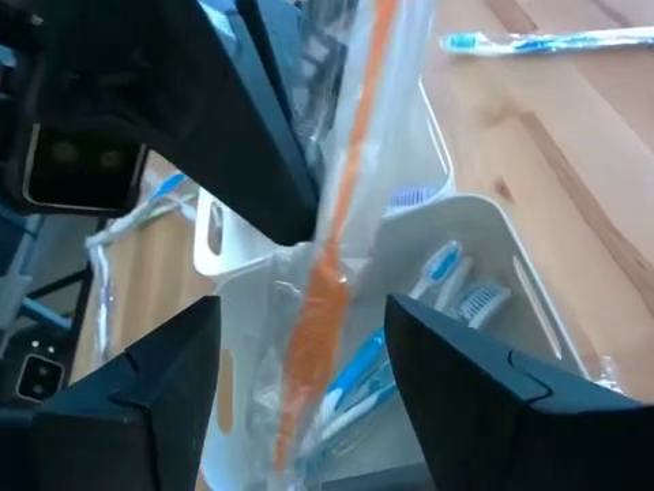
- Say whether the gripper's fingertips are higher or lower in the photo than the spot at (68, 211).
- lower
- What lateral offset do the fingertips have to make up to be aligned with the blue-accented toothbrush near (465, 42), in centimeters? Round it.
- right: 18 cm
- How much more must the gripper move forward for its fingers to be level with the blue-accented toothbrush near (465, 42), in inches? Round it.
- 15 in
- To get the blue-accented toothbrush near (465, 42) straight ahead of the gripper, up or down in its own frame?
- up
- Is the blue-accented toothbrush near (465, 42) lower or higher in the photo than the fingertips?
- higher
